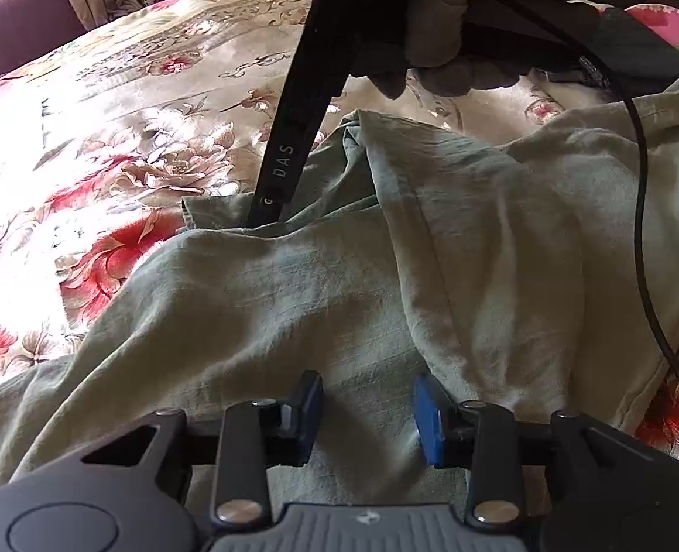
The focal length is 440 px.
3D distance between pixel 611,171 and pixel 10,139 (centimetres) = 66.8
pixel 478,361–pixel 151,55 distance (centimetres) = 66.6
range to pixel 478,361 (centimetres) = 14.8
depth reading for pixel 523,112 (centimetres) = 32.7
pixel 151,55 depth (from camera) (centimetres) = 57.6
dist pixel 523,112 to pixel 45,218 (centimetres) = 40.7
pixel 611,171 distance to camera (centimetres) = 24.2
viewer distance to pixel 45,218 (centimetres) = 29.9
